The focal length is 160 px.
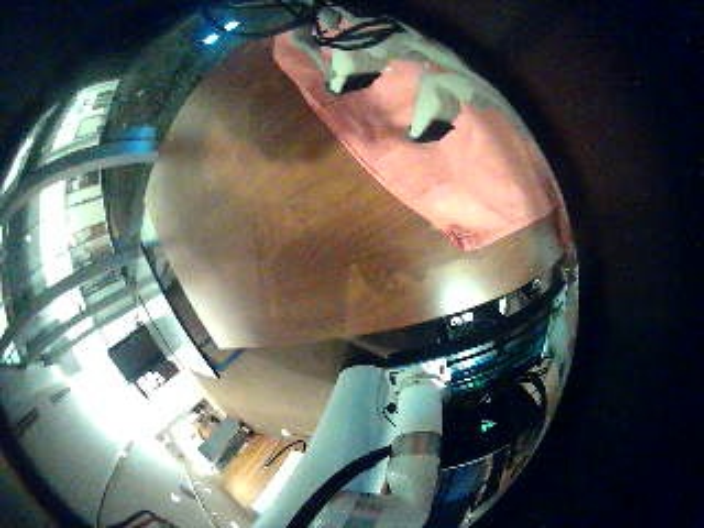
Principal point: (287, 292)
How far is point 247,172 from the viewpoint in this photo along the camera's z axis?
0.700ft

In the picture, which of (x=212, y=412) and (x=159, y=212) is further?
(x=212, y=412)

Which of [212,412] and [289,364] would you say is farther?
[212,412]

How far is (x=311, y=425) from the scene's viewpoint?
2279mm

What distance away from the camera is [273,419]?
2.955m

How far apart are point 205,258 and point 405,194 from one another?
1.247 ft

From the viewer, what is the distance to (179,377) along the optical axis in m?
5.429

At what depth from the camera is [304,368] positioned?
1.600 m

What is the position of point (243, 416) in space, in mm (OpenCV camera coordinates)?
(-1347, 3884, 4286)

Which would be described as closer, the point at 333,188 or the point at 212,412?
the point at 333,188

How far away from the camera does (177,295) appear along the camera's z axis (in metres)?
2.369

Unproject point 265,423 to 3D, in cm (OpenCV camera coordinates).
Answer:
(-54.2, 336.1, 350.9)

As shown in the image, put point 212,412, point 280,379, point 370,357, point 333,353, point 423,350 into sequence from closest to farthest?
point 423,350 → point 370,357 → point 333,353 → point 280,379 → point 212,412

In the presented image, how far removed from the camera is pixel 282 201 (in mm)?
209

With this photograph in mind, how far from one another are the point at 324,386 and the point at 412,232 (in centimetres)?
179.8

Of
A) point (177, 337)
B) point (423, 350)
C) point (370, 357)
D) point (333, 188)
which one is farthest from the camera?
point (370, 357)

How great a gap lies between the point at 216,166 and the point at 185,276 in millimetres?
319

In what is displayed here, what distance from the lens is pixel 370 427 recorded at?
652 millimetres

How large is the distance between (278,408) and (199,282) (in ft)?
9.564

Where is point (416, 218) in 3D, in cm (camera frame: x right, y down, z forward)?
(14.3, -8.1, 14.1)

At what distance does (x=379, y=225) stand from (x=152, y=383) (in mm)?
7420

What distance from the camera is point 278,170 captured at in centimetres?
19.2

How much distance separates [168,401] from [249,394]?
16.533 ft
